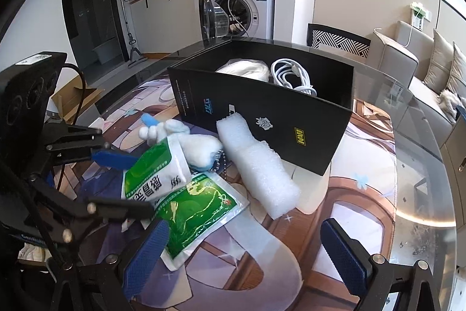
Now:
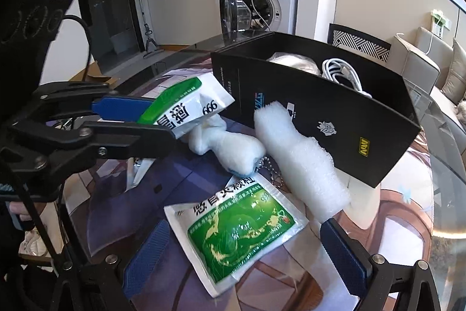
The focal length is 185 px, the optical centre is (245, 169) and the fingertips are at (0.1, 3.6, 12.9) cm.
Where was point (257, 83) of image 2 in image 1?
[206, 90]
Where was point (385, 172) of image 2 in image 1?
[328, 159]
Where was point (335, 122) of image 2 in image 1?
[271, 117]
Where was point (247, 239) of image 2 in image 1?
[194, 221]
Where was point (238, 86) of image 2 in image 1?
[190, 94]
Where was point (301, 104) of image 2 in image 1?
[243, 105]
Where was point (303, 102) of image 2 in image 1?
[245, 104]
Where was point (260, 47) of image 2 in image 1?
[216, 55]
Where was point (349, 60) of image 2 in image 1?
[299, 59]
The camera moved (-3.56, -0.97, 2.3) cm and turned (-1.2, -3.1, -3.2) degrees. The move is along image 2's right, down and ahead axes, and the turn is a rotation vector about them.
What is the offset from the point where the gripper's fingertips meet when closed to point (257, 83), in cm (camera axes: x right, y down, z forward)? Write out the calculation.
Match in image 1: (206, 90)
Lens distortion: too large to triangulate
Depth by eye ≈ 13.7 cm
Right of the camera ≈ 1.0 cm
Down from the camera ≈ -6.9 cm
Offset = (right, down, depth) - fingertips = (1.0, -6.9, 13.7) - (0.1, 3.6, 12.9) = (0.9, -10.5, 0.8) cm
Between the fingers? no
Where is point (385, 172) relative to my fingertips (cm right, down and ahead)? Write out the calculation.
Match in image 1: (328, 159)
Lens distortion: too large to triangulate
Depth by eye ≈ 11.7 cm
Right of the camera ≈ 11.3 cm
Down from the camera ≈ 0.2 cm
Offset = (right, down, depth) - fingertips = (11.3, 0.2, 11.7) - (0.1, 3.6, 12.9) = (11.2, -3.4, -1.2) cm
Between the fingers? no
